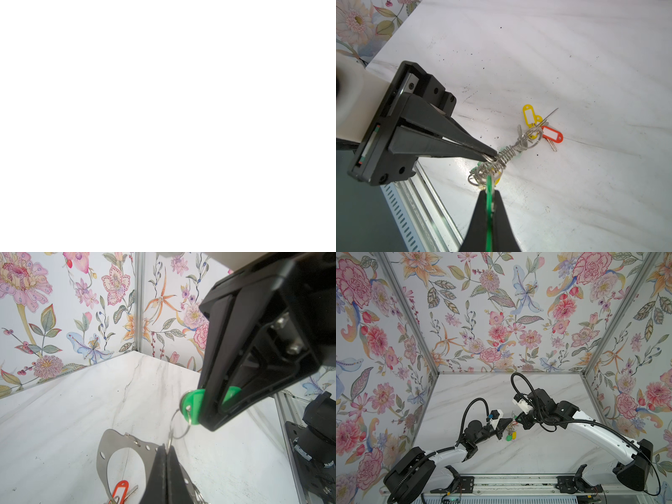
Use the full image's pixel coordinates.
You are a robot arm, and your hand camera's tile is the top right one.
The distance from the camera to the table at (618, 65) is 30.2 centimetres.
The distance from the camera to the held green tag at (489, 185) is 8.6 centimetres.
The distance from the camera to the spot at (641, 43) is 30.1 centimetres.
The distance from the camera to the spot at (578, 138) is 29.5 centimetres.
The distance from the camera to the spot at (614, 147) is 28.3 centimetres.
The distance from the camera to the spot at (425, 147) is 10.2 centimetres.
